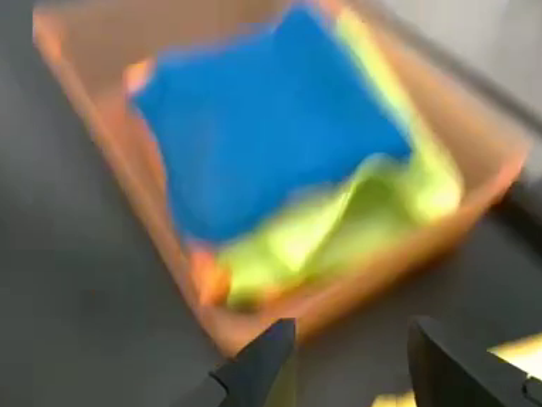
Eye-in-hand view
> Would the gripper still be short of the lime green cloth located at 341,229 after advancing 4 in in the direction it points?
Yes.
